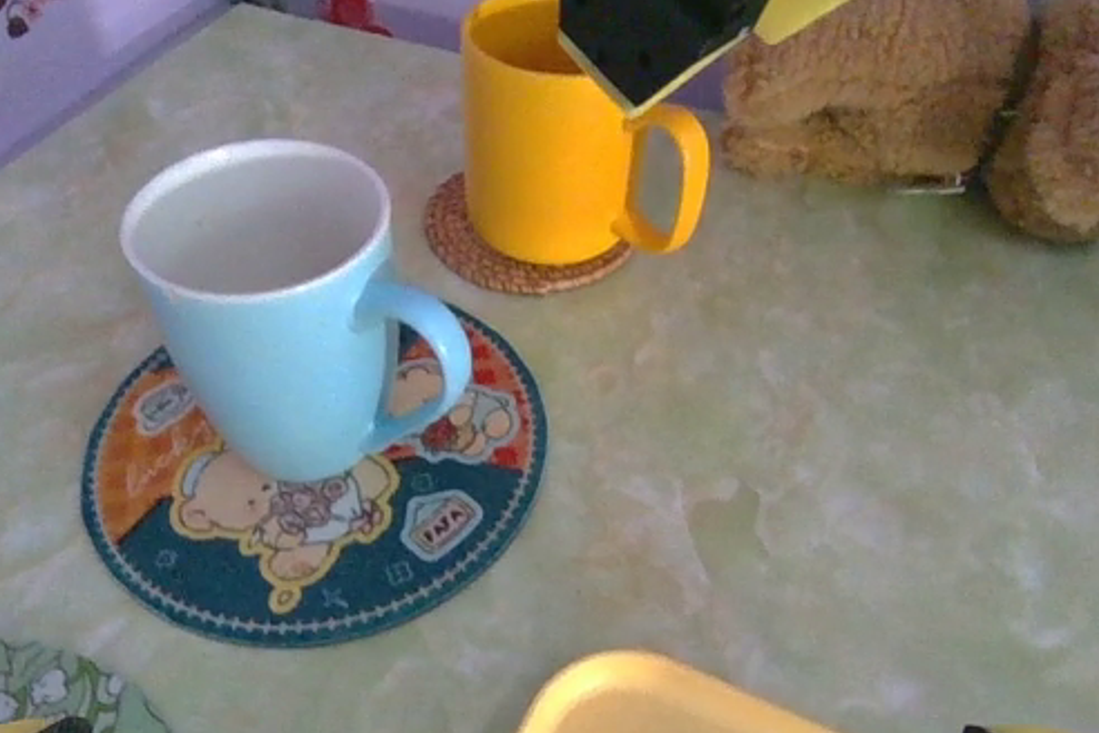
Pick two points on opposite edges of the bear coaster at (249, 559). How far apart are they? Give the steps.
Actual span ~ 17.4 cm
Edge pixels: (85, 518), (543, 456)
Apparent span = sqrt((543 - 85)**2 + (518 - 456)**2) = 462 px
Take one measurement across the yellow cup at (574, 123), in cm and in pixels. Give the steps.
Actual span ~ 9.7 cm
Edge pixels: (466, 127), (698, 120)
Apparent span = sqrt((698 - 466)**2 + (127 - 120)**2) = 232 px
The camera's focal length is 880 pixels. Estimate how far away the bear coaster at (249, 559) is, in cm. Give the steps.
Depth = focal length * actual span / apparent span = 880 * 17.4 / 462 = 33.1 cm
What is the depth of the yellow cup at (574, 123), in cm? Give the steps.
Depth = focal length * actual span / apparent span = 880 * 9.7 / 232 = 36.8 cm
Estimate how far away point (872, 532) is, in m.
0.33
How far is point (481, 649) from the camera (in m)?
0.29
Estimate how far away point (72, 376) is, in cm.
37.4
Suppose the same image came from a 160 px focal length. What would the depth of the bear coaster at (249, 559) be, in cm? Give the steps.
Depth = focal length * actual span / apparent span = 160 * 17.4 / 462 = 6.0 cm
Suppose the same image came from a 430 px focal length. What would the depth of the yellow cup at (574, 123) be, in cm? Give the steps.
Depth = focal length * actual span / apparent span = 430 * 9.7 / 232 = 18.0 cm
